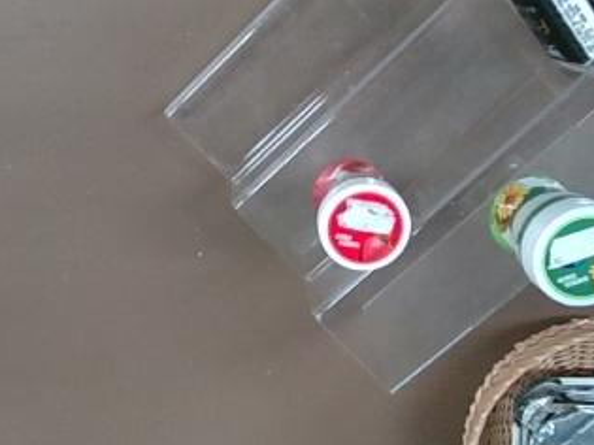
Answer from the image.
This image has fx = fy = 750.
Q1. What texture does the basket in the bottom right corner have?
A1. A woven wicker texture

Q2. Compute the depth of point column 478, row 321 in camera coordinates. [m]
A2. 0.597

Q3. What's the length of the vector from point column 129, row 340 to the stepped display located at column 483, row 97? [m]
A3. 0.356

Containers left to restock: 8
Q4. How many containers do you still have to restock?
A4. 8 containers

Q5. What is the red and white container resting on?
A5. The red and white container is on a clear, stepped plastic stand.

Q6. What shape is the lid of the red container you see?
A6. Round

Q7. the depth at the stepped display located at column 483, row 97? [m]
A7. 0.595

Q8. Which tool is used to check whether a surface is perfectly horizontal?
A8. A spirit level

